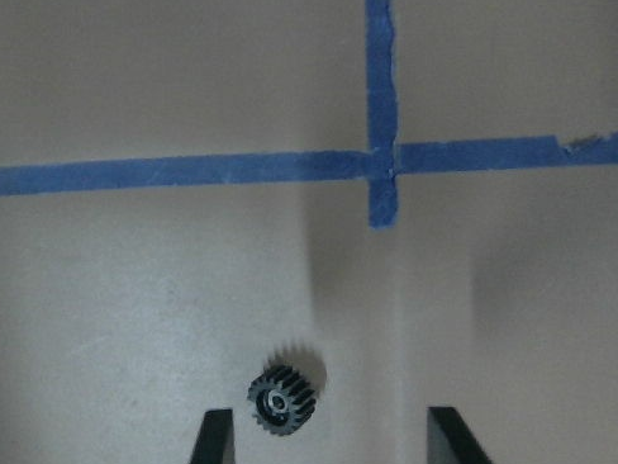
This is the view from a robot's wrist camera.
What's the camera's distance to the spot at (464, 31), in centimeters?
18.7 centimeters

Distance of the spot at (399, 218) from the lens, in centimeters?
19.8 centimeters

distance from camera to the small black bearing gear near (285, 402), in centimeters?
20.2 centimeters

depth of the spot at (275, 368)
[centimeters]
20.7 centimeters

